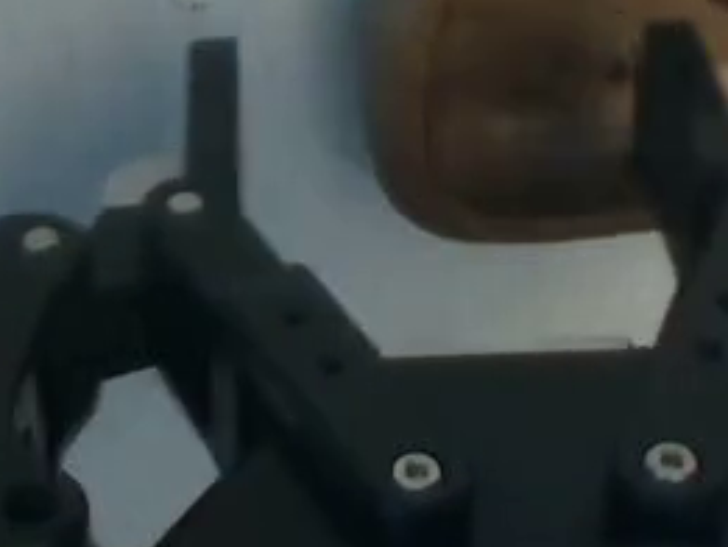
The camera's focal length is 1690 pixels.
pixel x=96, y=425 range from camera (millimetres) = 331
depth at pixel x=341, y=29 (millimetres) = 282
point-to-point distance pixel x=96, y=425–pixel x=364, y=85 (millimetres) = 92
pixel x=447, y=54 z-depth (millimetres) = 259
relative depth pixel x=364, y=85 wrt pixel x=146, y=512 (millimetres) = -58
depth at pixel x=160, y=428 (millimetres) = 332
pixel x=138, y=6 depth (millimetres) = 276
